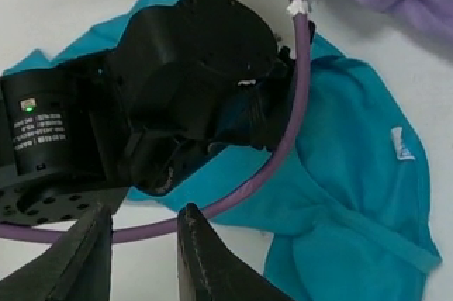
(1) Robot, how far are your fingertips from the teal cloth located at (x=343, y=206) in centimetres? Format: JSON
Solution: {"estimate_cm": 29.8}
